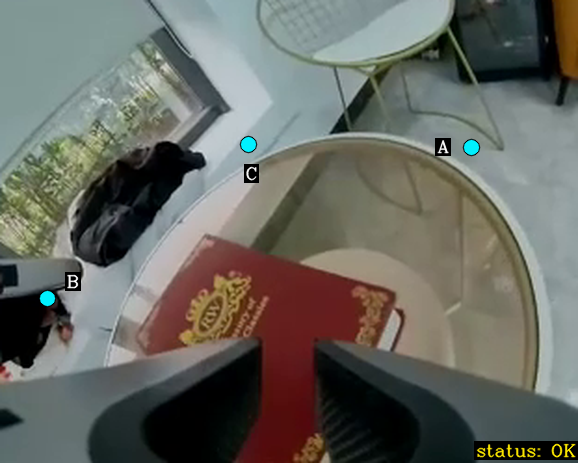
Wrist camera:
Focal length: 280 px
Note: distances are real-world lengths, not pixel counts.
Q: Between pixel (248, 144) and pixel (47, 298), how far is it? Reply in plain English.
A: roughly 69.3 centimetres
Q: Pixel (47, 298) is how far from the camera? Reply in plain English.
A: Roughly 20.9 centimetres.
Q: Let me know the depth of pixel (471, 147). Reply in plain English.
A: It's roughly 78.7 centimetres from the lens.
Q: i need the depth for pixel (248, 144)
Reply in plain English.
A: The camera is 81.3 centimetres from pixel (248, 144).
